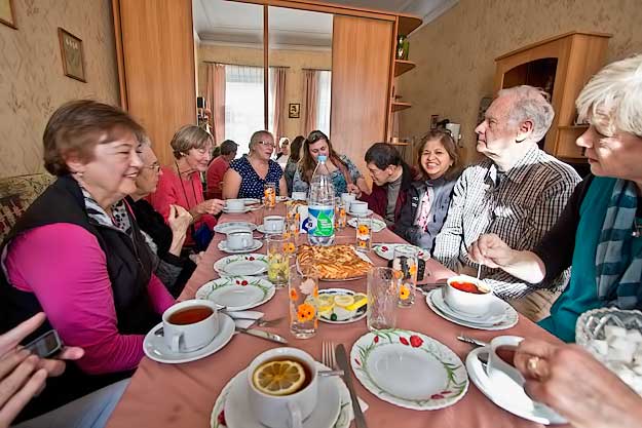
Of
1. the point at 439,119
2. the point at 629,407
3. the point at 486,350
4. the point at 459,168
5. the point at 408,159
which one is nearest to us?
the point at 629,407

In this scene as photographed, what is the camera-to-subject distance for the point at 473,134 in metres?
3.84

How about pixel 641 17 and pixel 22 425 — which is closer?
pixel 22 425

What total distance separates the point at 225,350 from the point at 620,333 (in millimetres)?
687

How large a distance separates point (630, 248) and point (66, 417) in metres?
1.55

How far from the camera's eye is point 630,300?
0.84 meters

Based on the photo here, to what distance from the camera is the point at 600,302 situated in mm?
939

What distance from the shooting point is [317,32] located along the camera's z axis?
13.5 feet

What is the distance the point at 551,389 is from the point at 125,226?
1.29 m

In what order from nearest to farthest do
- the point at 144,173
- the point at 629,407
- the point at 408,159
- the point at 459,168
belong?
the point at 629,407
the point at 144,173
the point at 459,168
the point at 408,159

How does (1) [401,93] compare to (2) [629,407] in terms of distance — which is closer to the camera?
(2) [629,407]

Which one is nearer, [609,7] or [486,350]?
[486,350]

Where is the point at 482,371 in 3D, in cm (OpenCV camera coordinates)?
(30, 30, 60)

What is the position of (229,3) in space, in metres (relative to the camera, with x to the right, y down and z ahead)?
(-1.01, -2.34, 3.54)

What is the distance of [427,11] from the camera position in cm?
474

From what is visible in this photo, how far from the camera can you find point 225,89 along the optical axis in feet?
17.8

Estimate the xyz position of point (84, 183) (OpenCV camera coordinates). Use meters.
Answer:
(-0.71, -0.09, 0.96)

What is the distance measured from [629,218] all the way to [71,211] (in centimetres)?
148

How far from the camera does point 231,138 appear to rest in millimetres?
5230

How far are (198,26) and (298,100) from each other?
2023 mm

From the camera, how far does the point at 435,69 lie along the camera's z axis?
190 inches

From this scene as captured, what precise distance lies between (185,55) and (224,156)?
1.30 metres

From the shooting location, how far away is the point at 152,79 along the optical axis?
10.3ft
